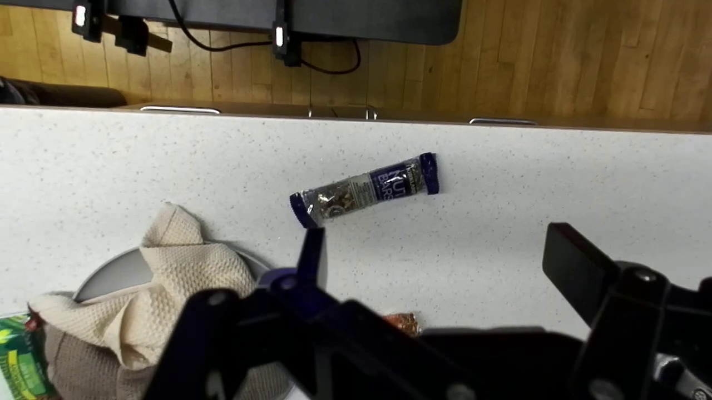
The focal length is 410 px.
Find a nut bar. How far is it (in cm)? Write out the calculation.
Location: (365, 190)
Opposite edges: (304, 211), (438, 171)
Apparent size = √((438 - 304)² + (211 - 171)²) = 140 px
Physical size ≈ 15.0 cm
Depth = focal length · physical size / apparent size = 410 · 15.0 / 140 = 43.9 cm
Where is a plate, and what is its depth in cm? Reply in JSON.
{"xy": [113, 275], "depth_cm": 43.7}
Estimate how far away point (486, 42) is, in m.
1.29
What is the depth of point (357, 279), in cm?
48.1
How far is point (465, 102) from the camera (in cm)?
133.3
